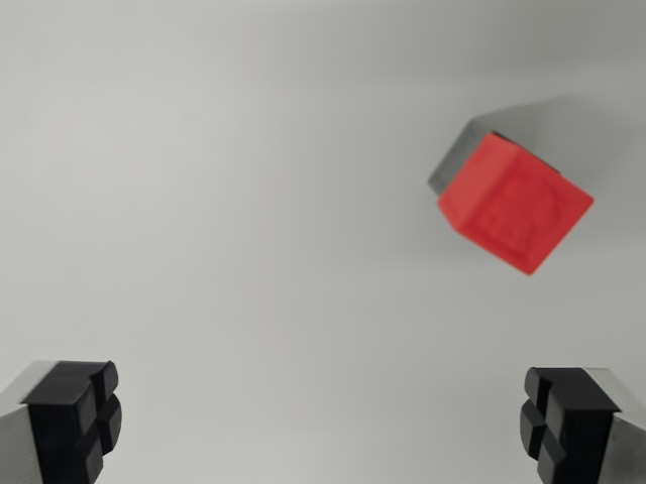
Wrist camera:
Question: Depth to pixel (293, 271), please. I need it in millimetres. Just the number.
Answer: 406

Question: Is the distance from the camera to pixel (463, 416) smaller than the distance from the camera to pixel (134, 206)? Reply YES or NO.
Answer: NO

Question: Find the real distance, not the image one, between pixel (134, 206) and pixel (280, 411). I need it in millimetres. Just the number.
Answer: 215

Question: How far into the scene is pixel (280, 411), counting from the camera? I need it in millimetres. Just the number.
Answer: 452

